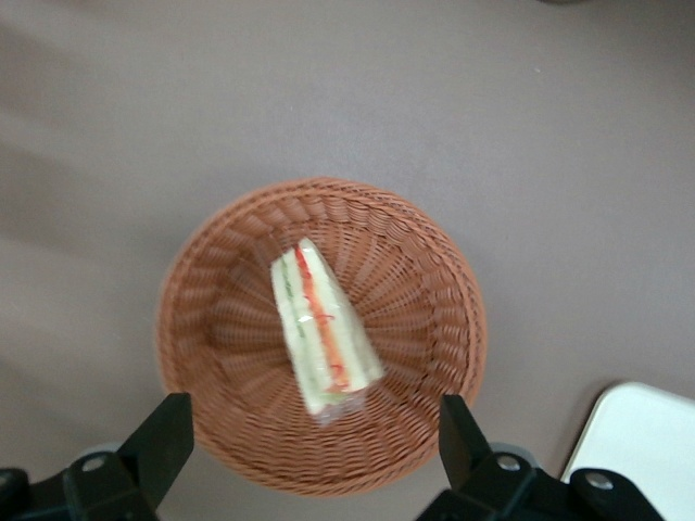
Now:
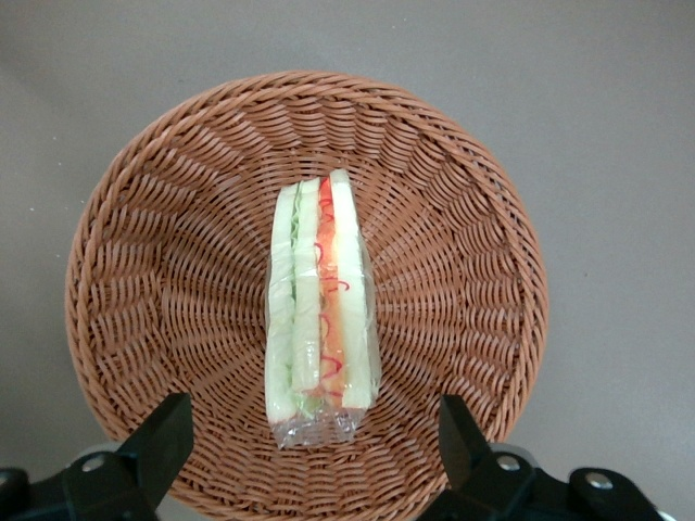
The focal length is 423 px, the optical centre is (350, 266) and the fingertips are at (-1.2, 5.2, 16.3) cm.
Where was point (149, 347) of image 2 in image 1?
[225, 398]
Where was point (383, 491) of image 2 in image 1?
[398, 452]
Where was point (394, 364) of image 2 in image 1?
[392, 350]
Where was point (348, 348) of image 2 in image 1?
[343, 356]
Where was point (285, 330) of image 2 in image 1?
[303, 358]
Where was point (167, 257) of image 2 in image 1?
[217, 335]
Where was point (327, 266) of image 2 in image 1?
[316, 309]
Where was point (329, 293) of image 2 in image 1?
[322, 326]
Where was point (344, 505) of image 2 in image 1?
[372, 466]
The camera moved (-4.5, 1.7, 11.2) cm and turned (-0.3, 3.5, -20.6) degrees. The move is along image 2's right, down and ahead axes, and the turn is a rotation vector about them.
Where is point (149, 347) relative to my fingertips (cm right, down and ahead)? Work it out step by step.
In image 1: (225, 398)
Lens distortion: small
Corrected for the turn = (225, 398) rotated by (0.3, -3.5, 20.6) degrees = (158, 340)
Parallax in x = 158 - 149 = 9 px, too small to triangulate
Depth by eye ≈ 29.1 cm
Right of the camera ≈ -14.0 cm
Down from the camera ≈ 5.7 cm
Offset = (right, down, depth) - fingertips = (-14.0, 5.7, 29.1) - (-1.2, 5.2, 16.3) = (-12.8, 0.5, 12.8) cm
Between the fingers? no
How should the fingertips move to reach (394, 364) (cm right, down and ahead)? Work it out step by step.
In image 1: (392, 350)
Lens distortion: small
Corrected for the turn = (392, 350) rotated by (0.3, -3.5, 20.6) degrees = (335, 352)
Parallax in x = 335 - 394 = -59 px
Pixels from centre = 335 - 350 = -15 px
Depth = (focal length × move right - pixels from centre × move ahead) / parallax = (423 × (-4.5) - (-15) × 11.2) / (-59) = (-1903.5 - (-168)) / (-59) = -1735.5 / (-59) = 29.4 cm
Right of the camera = (x - centre x) × depth / focal length = (394 - 350) × 29.4 / 423 = 3.1 cm
Down from the camera = (y - centre y) × depth / focal length = (364 - 266) × 29.4 / 423 = 6.8 cm
Offset = (right, down, depth) - fingertips = (3.1, 6.8, 29.4) - (-1.2, 5.2, 16.3) = (4.3, 1.6, 13.1) cm
Between the fingers? no
